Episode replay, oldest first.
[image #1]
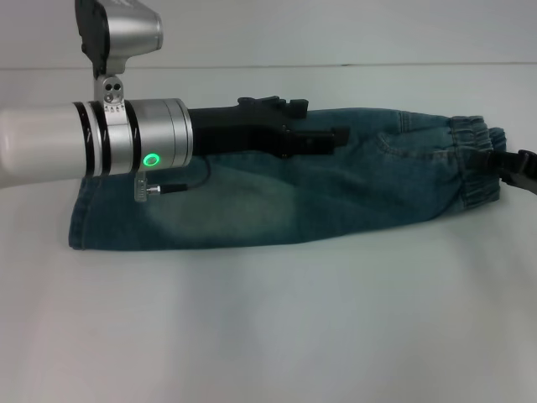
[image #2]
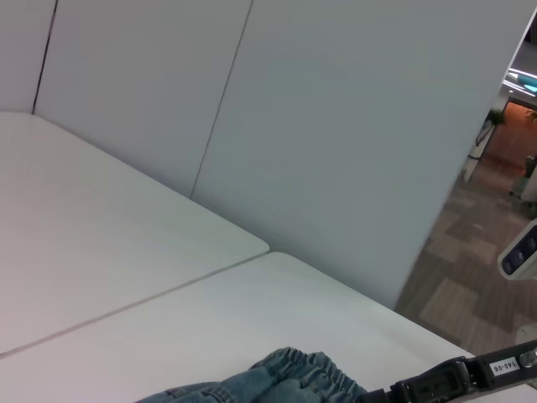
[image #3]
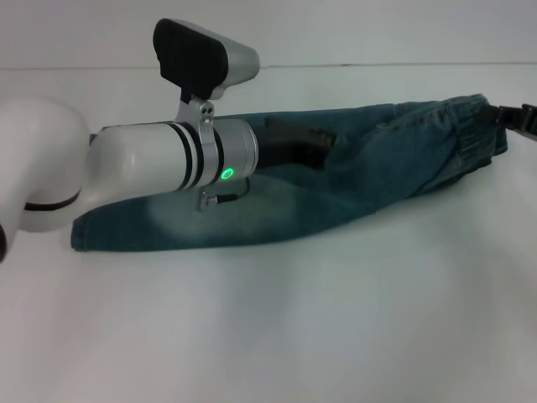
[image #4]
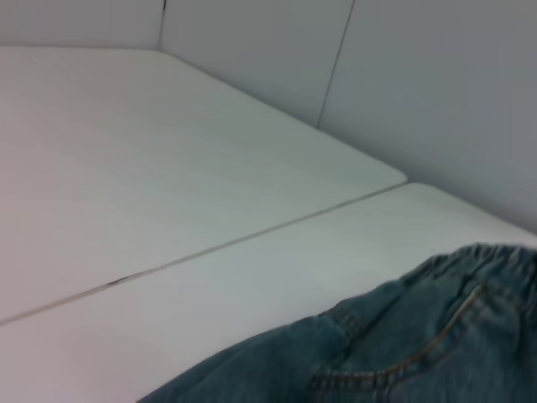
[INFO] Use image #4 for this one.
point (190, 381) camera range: 298 mm
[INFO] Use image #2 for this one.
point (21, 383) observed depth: 372 mm
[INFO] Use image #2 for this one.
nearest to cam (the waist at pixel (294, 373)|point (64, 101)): The waist at pixel (294, 373)
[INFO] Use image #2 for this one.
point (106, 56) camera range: 933 mm
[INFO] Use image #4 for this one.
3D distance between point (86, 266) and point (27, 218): 79 mm
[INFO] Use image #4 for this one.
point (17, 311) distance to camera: 325 mm
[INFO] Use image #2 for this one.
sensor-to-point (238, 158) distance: 843 mm
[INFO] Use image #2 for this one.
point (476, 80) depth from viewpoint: 675 mm
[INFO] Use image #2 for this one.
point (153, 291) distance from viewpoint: 555 mm
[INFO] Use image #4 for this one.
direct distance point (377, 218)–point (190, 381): 332 mm
